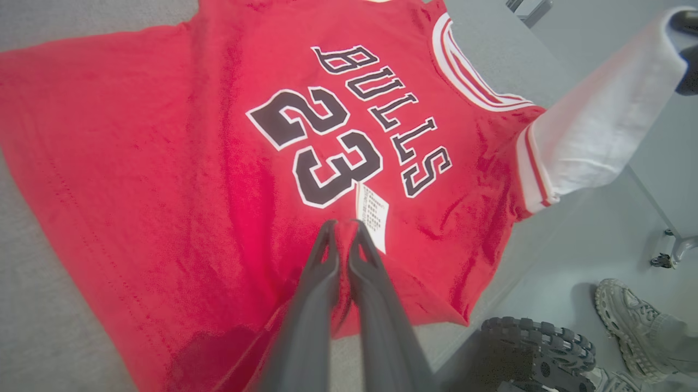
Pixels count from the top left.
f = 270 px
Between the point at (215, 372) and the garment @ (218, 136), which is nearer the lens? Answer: point at (215, 372)
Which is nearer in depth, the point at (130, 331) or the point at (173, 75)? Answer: point at (130, 331)
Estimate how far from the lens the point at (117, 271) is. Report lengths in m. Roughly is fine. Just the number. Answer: 0.13
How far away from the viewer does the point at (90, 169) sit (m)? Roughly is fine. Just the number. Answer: 0.14
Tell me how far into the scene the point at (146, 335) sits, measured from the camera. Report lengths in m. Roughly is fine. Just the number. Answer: 0.13
